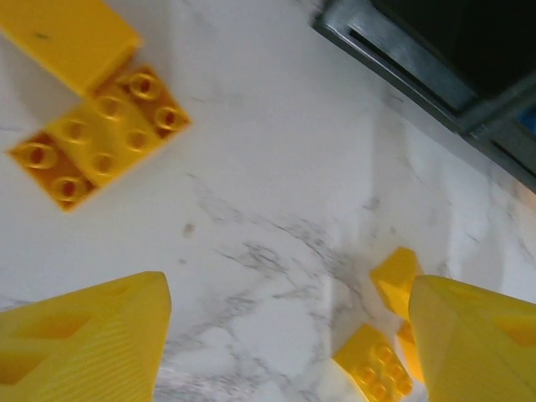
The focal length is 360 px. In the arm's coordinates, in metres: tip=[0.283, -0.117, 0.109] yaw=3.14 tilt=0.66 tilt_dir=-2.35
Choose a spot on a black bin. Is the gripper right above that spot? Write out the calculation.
Black bin: at (398, 45)
Going straight down, the gripper lands at: (198, 227)
Offset right in the picture ≈ 0.094 m
Offset up in the picture ≈ 0.093 m
Picture right, in the arm's axes = (cos(yaw), sin(yaw)) = (cos(3.14), sin(3.14)) = (-1.000, 0.002)
Picture up, in the arm's axes = (-sin(yaw), cos(yaw)) = (-0.002, -1.000)
Move = offset right × picture right + offset up × picture up = 0.094 × (-1.000, 0.002) + 0.093 × (-0.002, -1.000) = (-0.094, -0.093) m
New position = tip + move = (0.283, -0.117) + (-0.094, -0.093) = (0.189, -0.210) m
Length of the move = √((-0.094)² + (-0.093)²) = 0.132 m
Lined up (within 0.02 m)? 0.132 ≥ 0.02, so no
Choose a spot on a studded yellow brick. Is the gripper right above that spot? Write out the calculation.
Studded yellow brick: at (100, 140)
Going straight down, the gripper lands at: (198, 227)
Offset right in the picture ≈ -0.044 m
Offset up in the picture ≈ 0.042 m
Picture right, in the arm's axes = (cos(yaw), sin(yaw)) = (cos(3.14), sin(3.14)) = (-1.000, 0.002)
Picture up, in the arm's axes = (-sin(yaw), cos(yaw)) = (-0.002, -1.000)
Move = offset right × picture right + offset up × picture up = -0.044 × (-1.000, 0.002) + 0.042 × (-0.002, -1.000) = (0.044, -0.042) m
New position = tip + move = (0.283, -0.117) + (0.044, -0.042) = (0.327, -0.159) m
Length of the move = √(0.044² + (-0.042)²) = 0.061 m
Lined up (within 0.02 m)? 0.061 ≥ 0.02, so no
